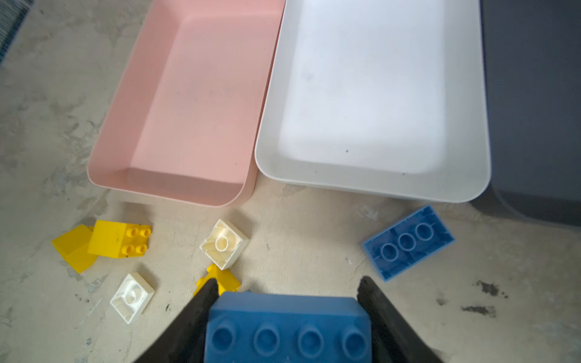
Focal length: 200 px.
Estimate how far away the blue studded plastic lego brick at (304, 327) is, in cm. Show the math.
True span: about 5.5 cm
Edge pixels: (207, 327), (370, 327)
Span in pixels = 370 - 207 = 163 px
Depth = focal length * true span / span in pixels = 200 * 5.5 / 163 = 6.7 cm
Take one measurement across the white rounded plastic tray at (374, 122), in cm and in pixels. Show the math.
True span: about 18.4 cm
Edge pixels: (266, 101), (485, 101)
Span in pixels = 485 - 266 = 219 px
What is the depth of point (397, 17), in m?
0.244
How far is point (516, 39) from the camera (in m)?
0.209
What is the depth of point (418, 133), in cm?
20.6
